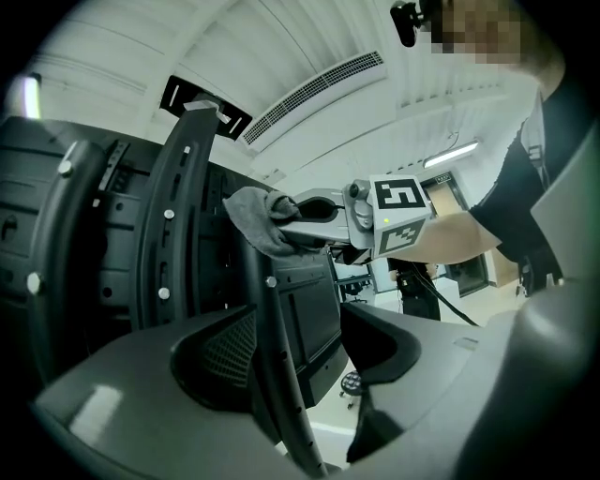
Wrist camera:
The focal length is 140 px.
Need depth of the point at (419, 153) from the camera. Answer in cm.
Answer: Approximately 200.4 cm
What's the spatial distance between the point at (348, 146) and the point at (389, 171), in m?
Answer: Approximately 1.686 m
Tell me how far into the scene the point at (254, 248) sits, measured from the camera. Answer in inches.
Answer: Approximately 6.7 in
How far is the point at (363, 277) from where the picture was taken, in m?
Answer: Approximately 3.200 m
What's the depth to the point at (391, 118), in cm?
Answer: Approximately 107.0 cm
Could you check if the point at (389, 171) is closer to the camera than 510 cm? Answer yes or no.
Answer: Yes
